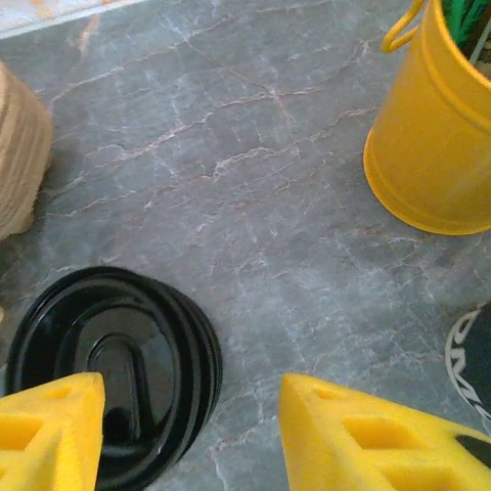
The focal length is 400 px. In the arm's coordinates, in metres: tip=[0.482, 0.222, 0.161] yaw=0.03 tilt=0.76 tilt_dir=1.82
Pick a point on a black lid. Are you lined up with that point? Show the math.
Black lid: pixel (118, 322)
Where the gripper would land, going straight down: (244, 372)
Offset right in the image: about -0.050 m
Offset up in the image: about 0.024 m
Image right, in the arm's axes = (cos(yaw), sin(yaw)) = (cos(0.03), sin(0.03)) = (1.000, 0.030)
Image up, in the arm's axes = (-sin(yaw), cos(yaw)) = (-0.030, 1.000)
Move = offset right * image right + offset up * image up = -0.050 * (1.000, 0.030) + 0.024 * (-0.030, 1.000) = (-0.051, 0.022) m
New position = tip + move = (0.482, 0.222) + (-0.051, 0.022) = (0.431, 0.244) m
Distance to move = sqrt((-0.051)^2 + 0.022^2) = 0.056 m
Lined up (within 0.02 m)? 0.056 >= 0.02, so no
